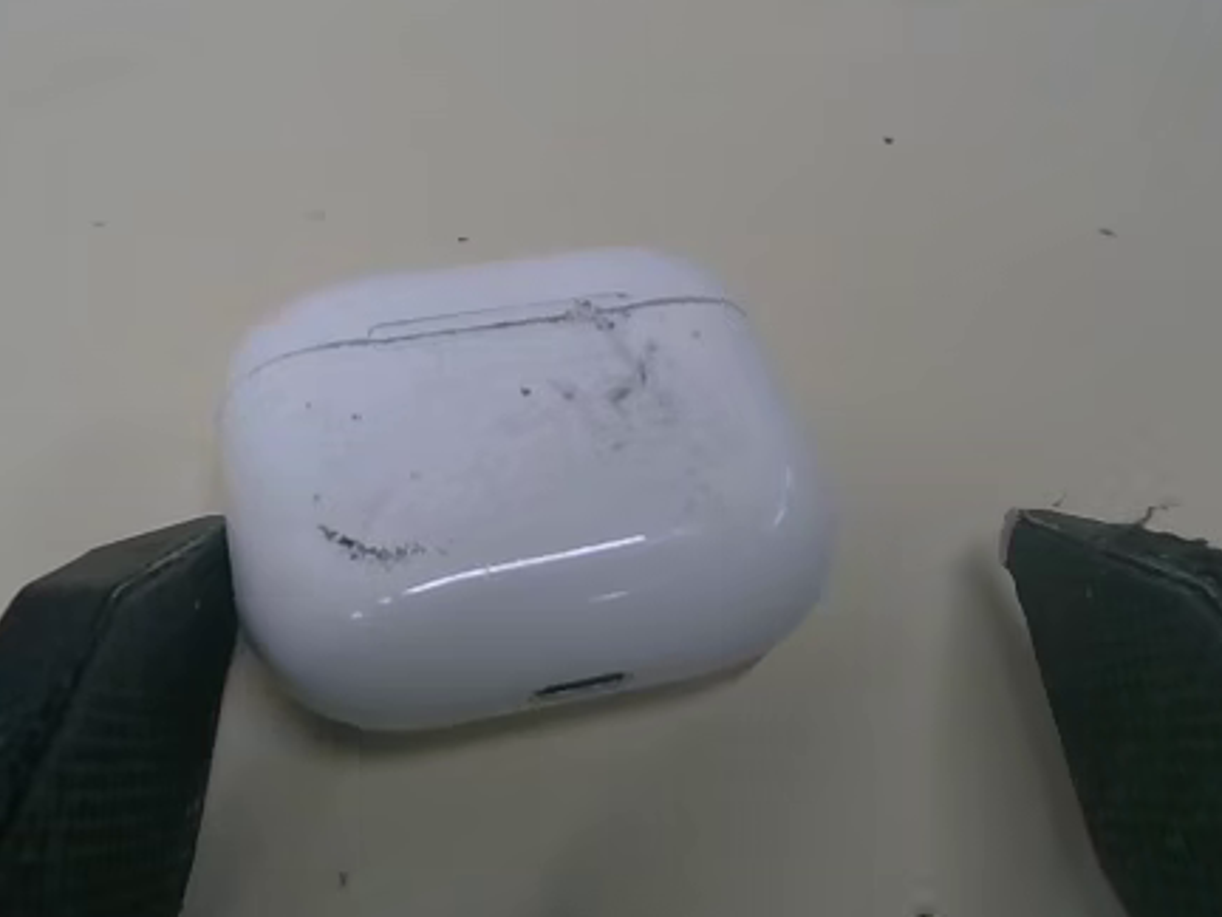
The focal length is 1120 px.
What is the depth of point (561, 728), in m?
0.099
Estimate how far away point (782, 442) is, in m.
0.093
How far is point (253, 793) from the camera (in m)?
0.094
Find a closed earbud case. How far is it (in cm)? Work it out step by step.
Location: (519, 476)
Edge pixels: (231, 532), (803, 436)
Apparent size = √((803 - 231)² + (532 - 436)²) = 580 px
Real size ≈ 4.8 cm
Depth = focal length × real size / apparent size = 1120 × 4.8 / 580 = 9.3 cm
